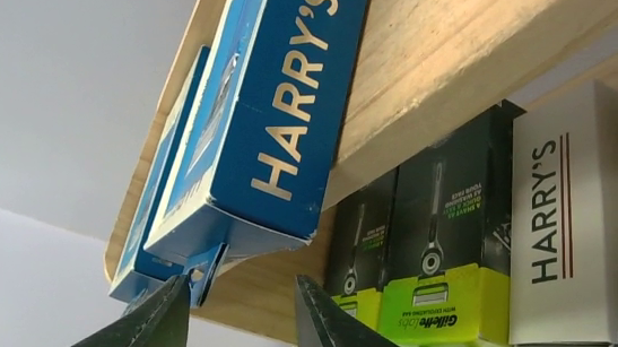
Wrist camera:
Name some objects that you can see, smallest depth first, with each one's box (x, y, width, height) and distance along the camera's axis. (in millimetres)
- blue Harry's box: [110, 46, 98, 256]; 278 mm
- black and green Gillette box: [325, 170, 73, 160]; 414 mm

